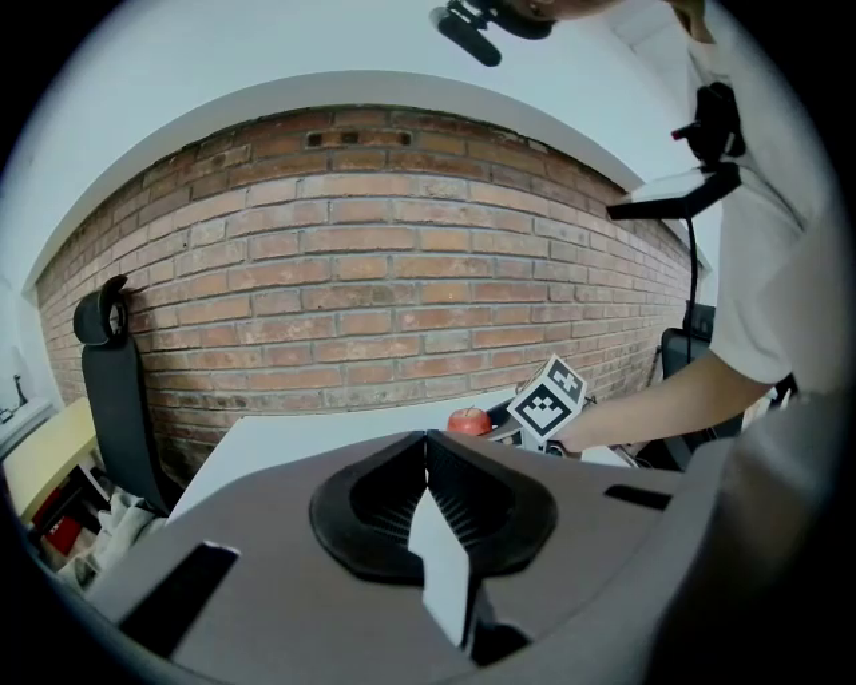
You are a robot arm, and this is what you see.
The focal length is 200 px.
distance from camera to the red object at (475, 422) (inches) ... 12.3
